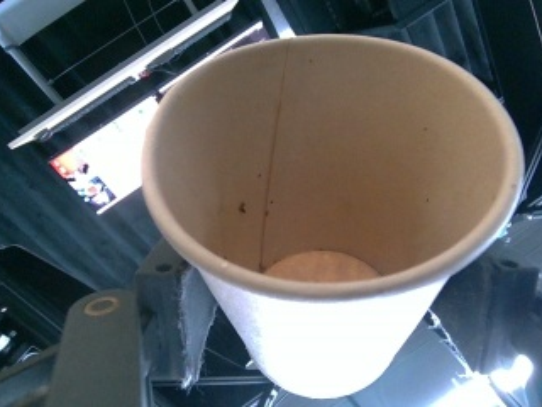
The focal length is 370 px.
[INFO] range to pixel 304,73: 0.3 ft
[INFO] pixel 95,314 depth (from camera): 0.2 ft
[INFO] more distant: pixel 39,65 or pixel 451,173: pixel 39,65
